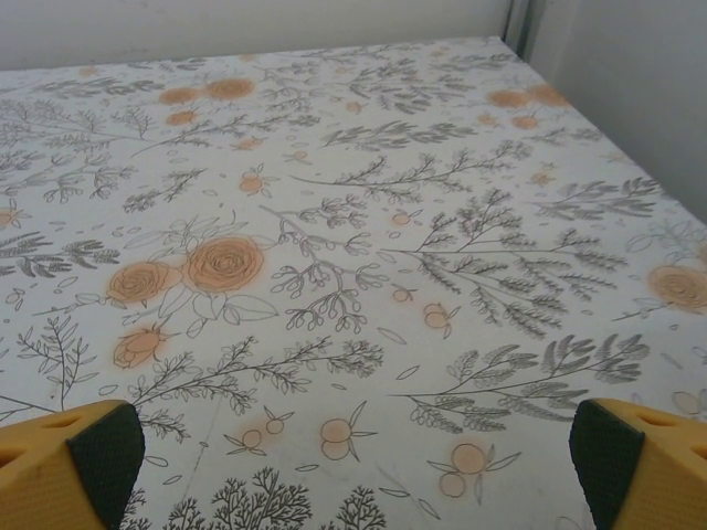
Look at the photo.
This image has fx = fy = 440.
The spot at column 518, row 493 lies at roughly 14.5 cm from the camera.
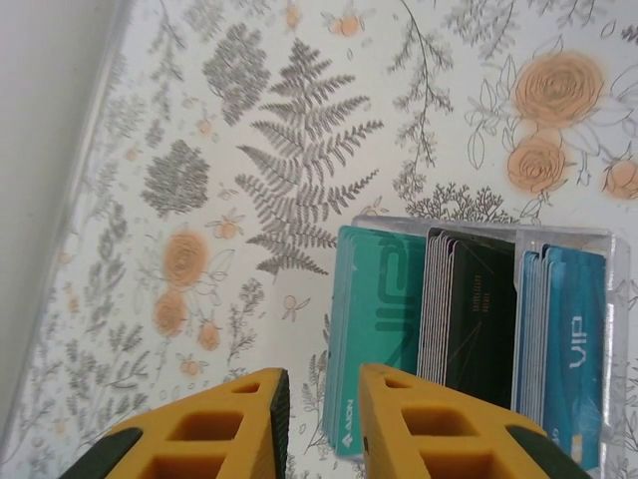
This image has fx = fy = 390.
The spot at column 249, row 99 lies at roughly 27.5 cm from the camera.
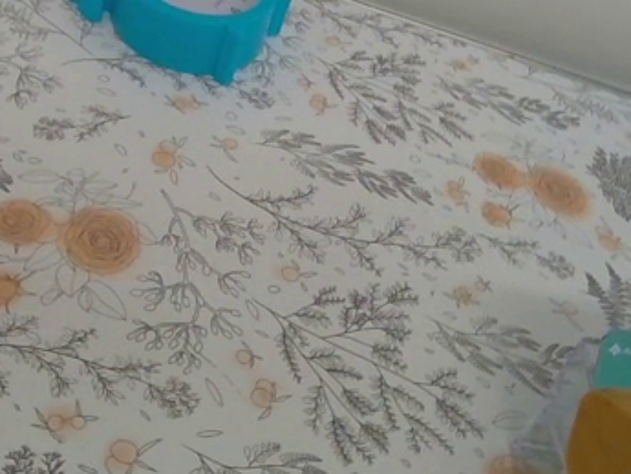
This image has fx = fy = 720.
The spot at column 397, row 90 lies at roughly 49.5 cm from the camera.
